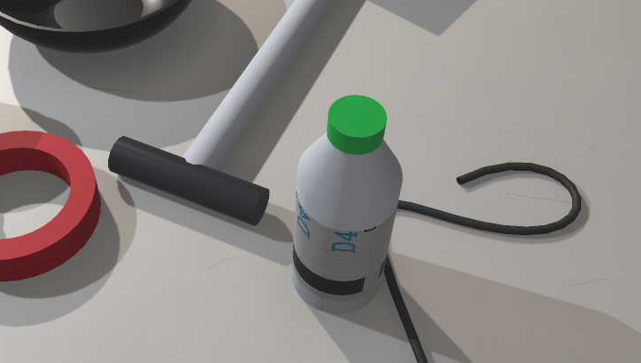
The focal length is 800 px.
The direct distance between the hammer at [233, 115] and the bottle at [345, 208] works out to 17.9 centimetres.
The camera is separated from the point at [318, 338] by 49.1 centimetres.
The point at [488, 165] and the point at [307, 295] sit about 17.9 centimetres from each other.
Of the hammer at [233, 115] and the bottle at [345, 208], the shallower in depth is the bottle.
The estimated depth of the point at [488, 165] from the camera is 58.8 centimetres.
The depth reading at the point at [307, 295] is 50.0 centimetres.
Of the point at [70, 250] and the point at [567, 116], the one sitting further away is the point at [567, 116].
